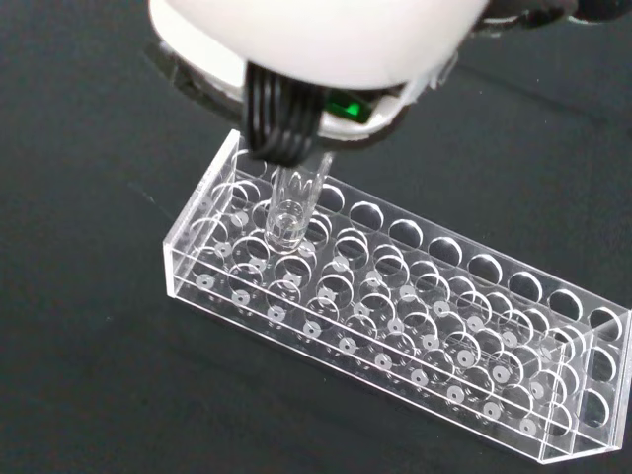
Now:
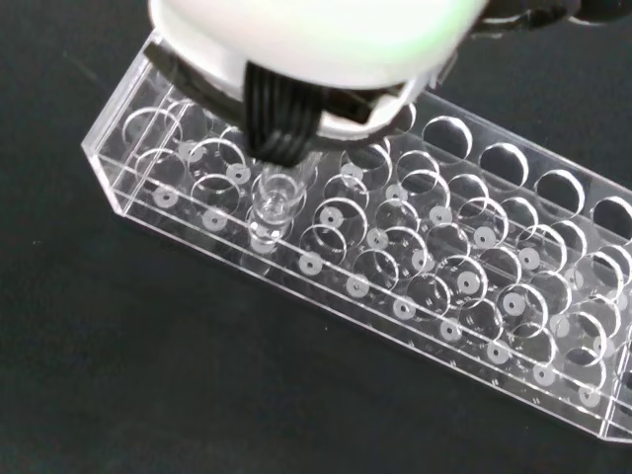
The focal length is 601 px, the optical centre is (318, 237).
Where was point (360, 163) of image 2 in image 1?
[347, 255]
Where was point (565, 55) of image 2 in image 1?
[493, 176]
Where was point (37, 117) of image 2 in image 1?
[109, 226]
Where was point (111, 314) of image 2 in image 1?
[164, 369]
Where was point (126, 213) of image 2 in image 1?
[176, 295]
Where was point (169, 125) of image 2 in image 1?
[208, 230]
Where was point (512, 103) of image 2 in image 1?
[456, 210]
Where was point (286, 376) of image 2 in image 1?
[296, 416]
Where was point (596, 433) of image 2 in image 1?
[536, 457]
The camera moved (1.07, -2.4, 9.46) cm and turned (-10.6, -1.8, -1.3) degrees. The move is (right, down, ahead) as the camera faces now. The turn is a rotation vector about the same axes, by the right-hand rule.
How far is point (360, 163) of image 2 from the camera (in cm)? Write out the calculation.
Same point in image 1: (347, 255)
Lens distortion: small
Without the rotation = (347, 255) rotated by (10.6, 1.8, 1.3) degrees = (367, 144)
Shift in y = 144 - 163 = -19 px
Pixels from centre = 144 - 237 = -93 px
Depth = (focal length * move down - pixels from centre * move ahead) / shift = (601 * (-2.4) - (-93) * 9.46) / (-19) = (-1442.4 - (-879.78)) / (-19) = -562.62 / (-19) = 29.6 cm
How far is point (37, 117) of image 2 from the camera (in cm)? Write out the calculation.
Same point in image 1: (109, 226)
Lens distortion: small
Without the rotation = (109, 226) rotated by (10.6, 1.8, 1.3) degrees = (127, 109)
Shift in x = 127 - 37 = 90 px
Pixels from centre = 127 - 318 = -191 px
Depth = (focal length * move right - pixels from centre * move ahead) / shift = (601 * 1.07 - (-191) * 9.46) / 90 = (643.07 - (-1806.86)) / 90 = 2449.93 / 90 = 27.2 cm
